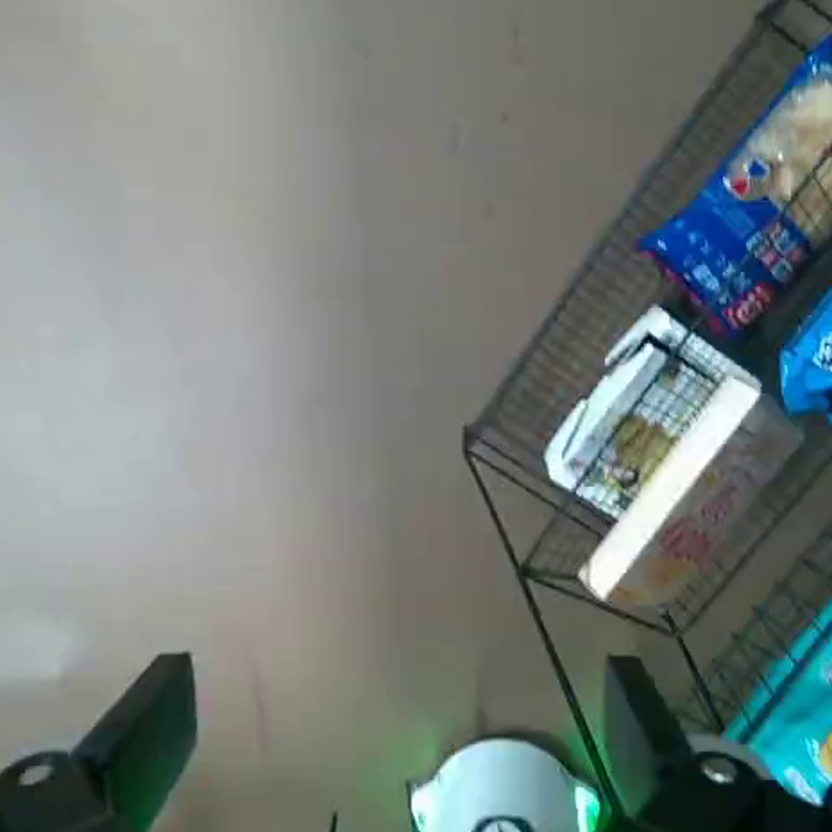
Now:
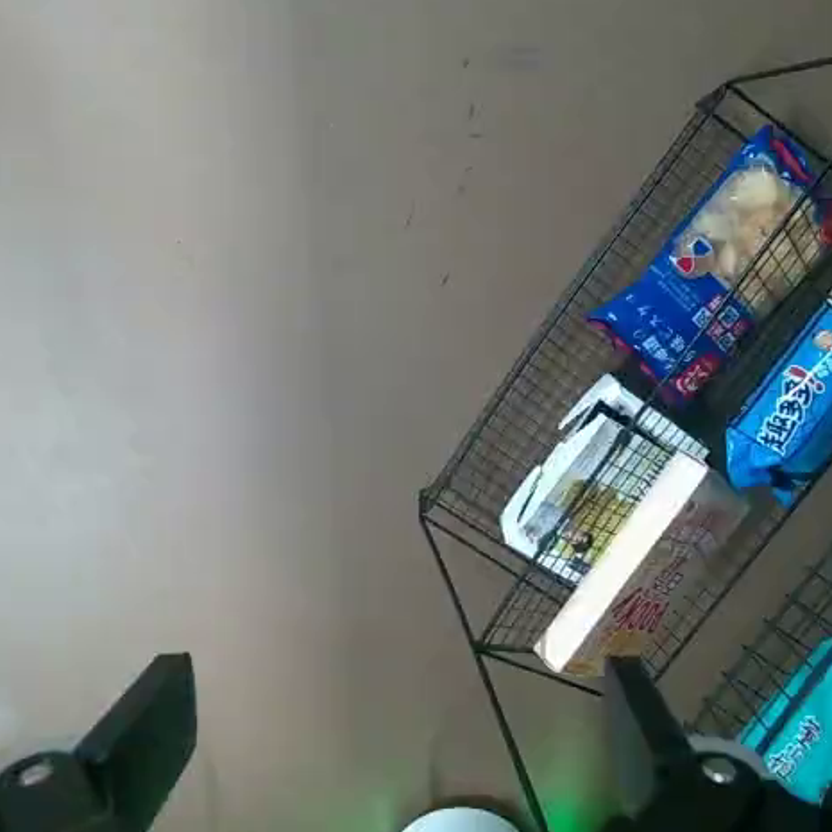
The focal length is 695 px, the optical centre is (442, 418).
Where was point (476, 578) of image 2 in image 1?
[521, 508]
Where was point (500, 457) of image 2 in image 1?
[544, 392]
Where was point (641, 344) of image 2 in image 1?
[691, 273]
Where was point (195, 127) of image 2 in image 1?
[234, 58]
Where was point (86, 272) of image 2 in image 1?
[131, 210]
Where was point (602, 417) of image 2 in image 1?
[649, 350]
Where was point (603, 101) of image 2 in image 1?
[654, 15]
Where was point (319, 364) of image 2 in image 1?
[362, 299]
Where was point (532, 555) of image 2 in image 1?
[576, 490]
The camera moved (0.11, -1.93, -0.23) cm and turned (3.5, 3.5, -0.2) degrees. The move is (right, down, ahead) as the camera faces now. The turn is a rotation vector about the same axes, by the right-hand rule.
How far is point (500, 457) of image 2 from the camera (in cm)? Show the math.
Same point in image 1: (544, 392)
Lens distortion: small
With the camera's turn undone = (544, 392) rotated by (-3.5, -3.5, 0.2) degrees = (501, 435)
Shift in y = 435 - 457 = -22 px
Pixels from centre = 435 - 418 = 17 px
Depth = (focal length · move down - pixels from centre · move ahead) / shift = (695 · (-1.93) - 17 · (-0.23)) / (-22) = (-1341.35 - (-3.91)) / (-22) = -1337.44 / (-22) = 60.8 cm
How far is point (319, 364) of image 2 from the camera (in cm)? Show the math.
Same point in image 1: (362, 299)
Lens distortion: small
With the camera's turn undone = (362, 299) rotated by (-3.5, -3.5, 0.2) degrees = (320, 341)
Shift in y = 341 - 364 = -23 px
Pixels from centre = 341 - 418 = -77 px
Depth = (focal length · move down - pixels from centre · move ahead) / shift = (695 · (-1.93) - (-77) · (-0.23)) / (-23) = (-1341.35 - 17.71) / (-23) = -1359.06 / (-23) = 59.1 cm
